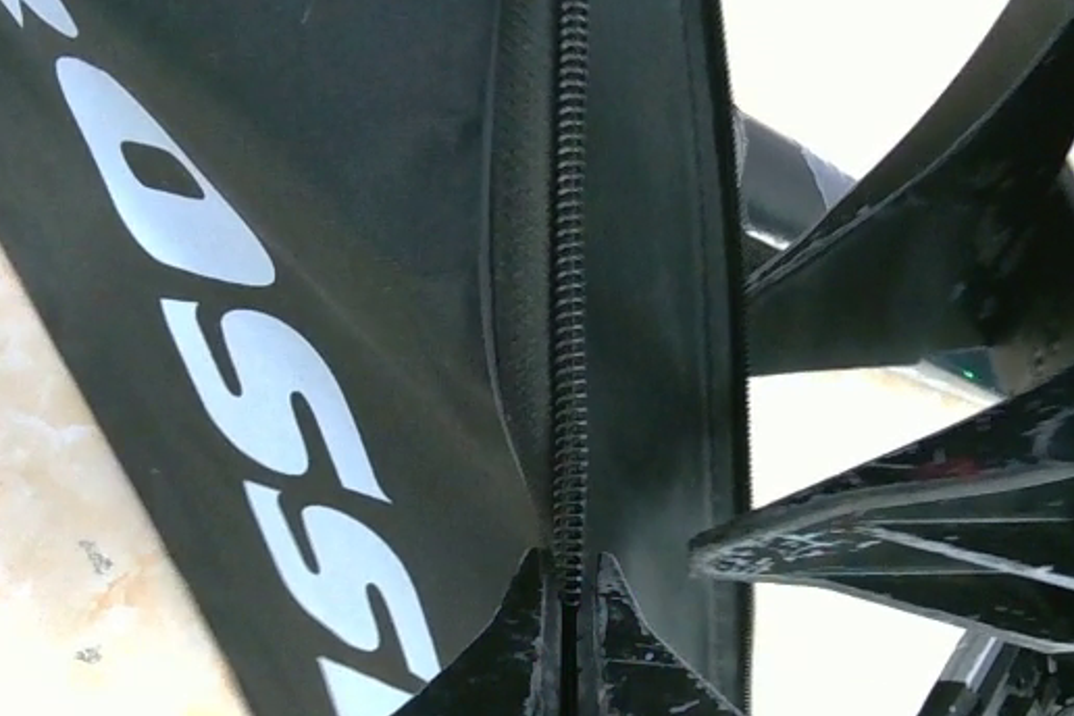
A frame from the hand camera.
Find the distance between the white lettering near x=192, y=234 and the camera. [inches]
9.3 in

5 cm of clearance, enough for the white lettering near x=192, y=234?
Yes

